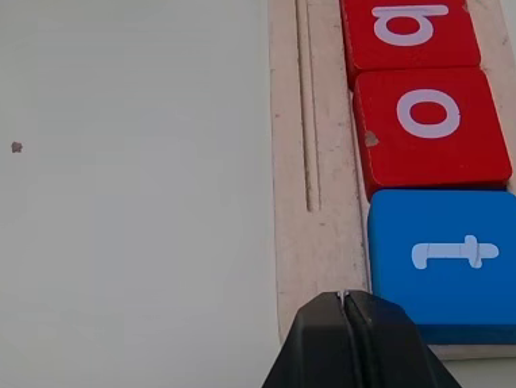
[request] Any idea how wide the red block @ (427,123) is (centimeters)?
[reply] Approximately 3.4 cm
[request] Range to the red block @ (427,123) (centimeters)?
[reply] Approximately 12.6 cm
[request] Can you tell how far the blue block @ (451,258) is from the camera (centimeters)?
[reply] Approximately 11.0 cm
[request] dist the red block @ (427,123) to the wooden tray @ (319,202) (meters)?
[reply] Approximately 0.032 m
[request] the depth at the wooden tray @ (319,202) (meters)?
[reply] Approximately 0.126 m
